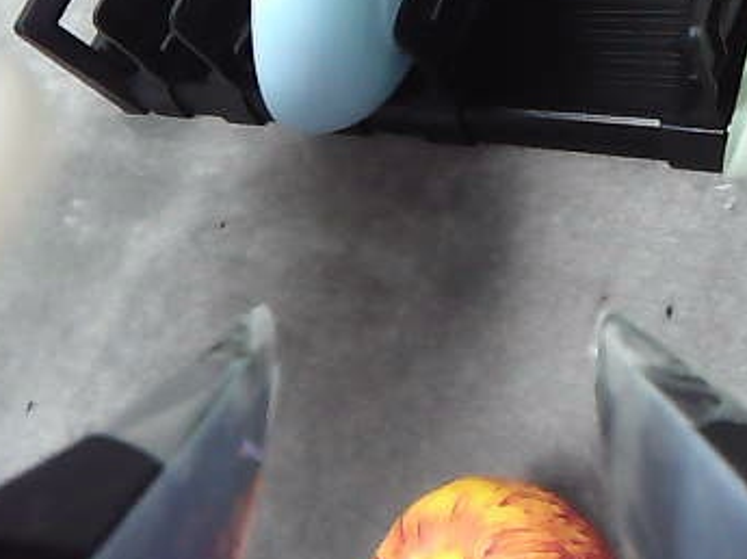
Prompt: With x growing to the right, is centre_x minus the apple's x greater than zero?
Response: No.

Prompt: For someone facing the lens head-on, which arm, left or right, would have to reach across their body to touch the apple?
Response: Right.

